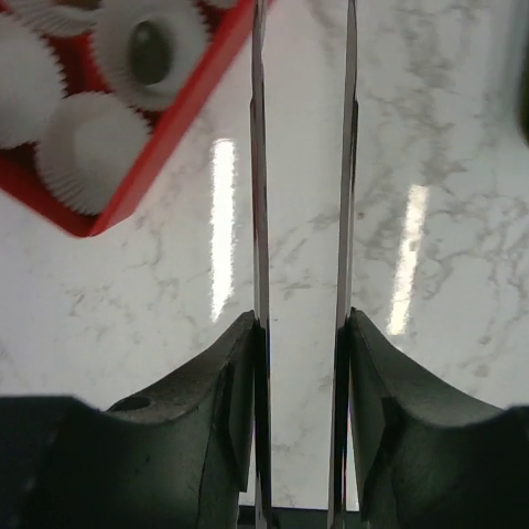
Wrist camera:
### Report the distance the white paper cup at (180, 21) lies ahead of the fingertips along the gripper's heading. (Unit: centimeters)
20.4 centimeters.

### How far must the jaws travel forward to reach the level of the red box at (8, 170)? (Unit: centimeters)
14.2 centimeters.

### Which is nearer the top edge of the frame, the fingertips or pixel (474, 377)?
The fingertips.

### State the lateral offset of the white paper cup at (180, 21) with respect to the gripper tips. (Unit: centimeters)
7.6 centimeters left.

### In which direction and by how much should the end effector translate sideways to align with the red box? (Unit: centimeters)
19.0 centimeters left.

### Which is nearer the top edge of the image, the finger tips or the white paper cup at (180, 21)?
The white paper cup at (180, 21).

